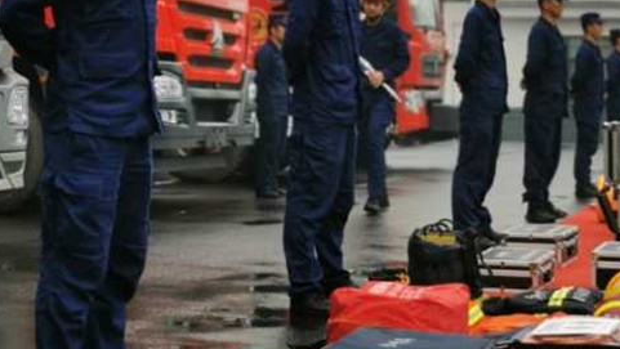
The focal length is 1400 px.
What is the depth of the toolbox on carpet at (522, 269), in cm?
724.2
